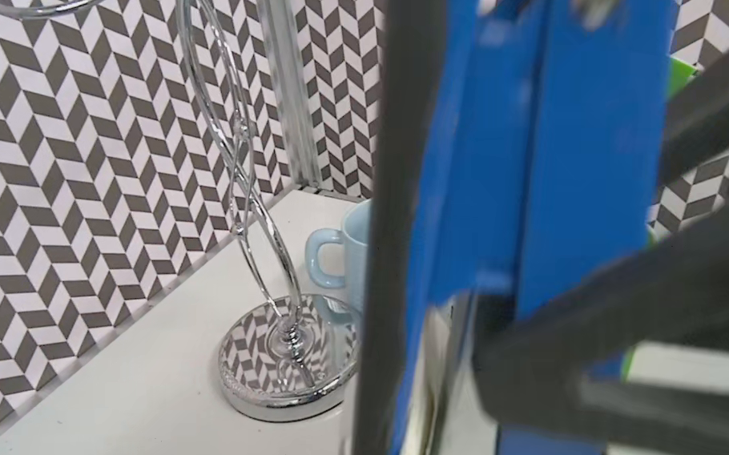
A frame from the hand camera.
Operator: How far is pixel 182,83 from where the picture was taken?
Robot: 24.6 in.
Operator: camera to pixel 336,404 distance pls
Robot: The camera is 17.9 in from pixel 336,404.
Operator: Which one's further back, pixel 94,15 or pixel 624,175?
Robot: Pixel 94,15, I'd say.
Operator: Which is closer to where the photo was taken from, pixel 278,119 or pixel 73,199?
Robot: Going with pixel 73,199.
Operator: depth from camera for pixel 525,254
Robot: Close to 3.6 in.
